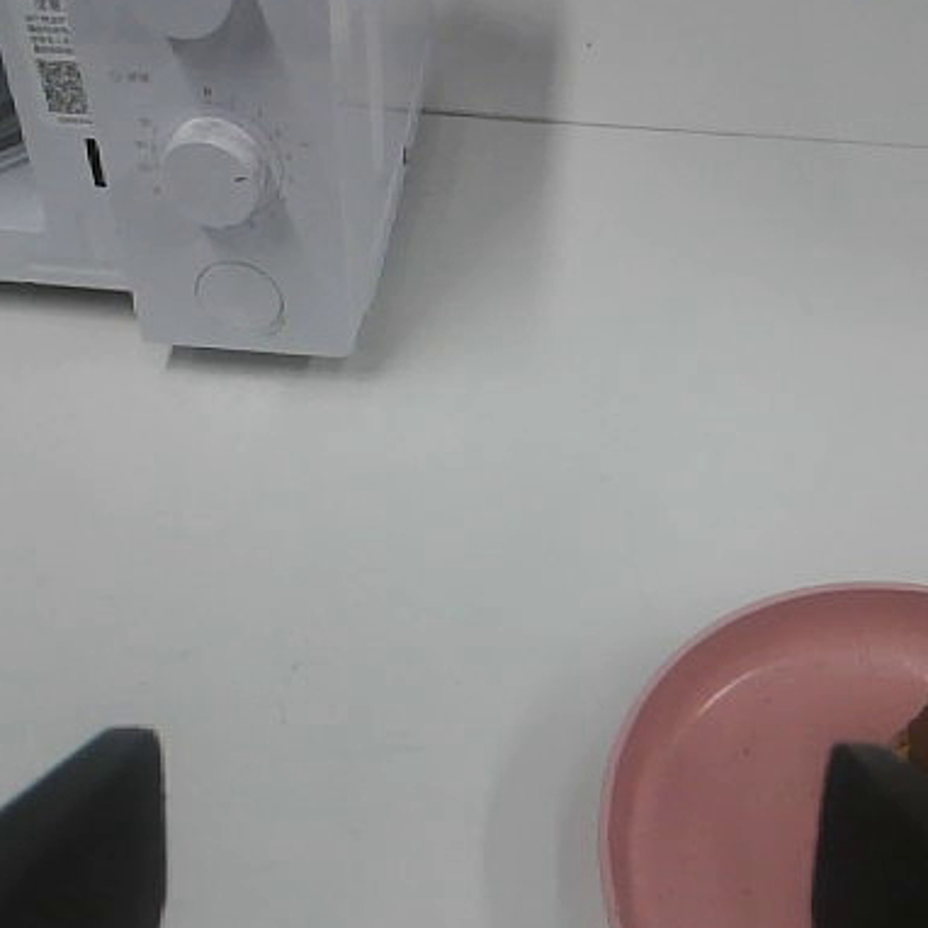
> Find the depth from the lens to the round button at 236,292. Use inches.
19.7
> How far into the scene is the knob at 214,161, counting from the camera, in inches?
17.4
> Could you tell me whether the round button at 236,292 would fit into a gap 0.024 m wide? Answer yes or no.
No
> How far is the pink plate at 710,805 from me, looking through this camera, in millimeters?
387
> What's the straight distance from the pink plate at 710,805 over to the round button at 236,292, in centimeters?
27.8
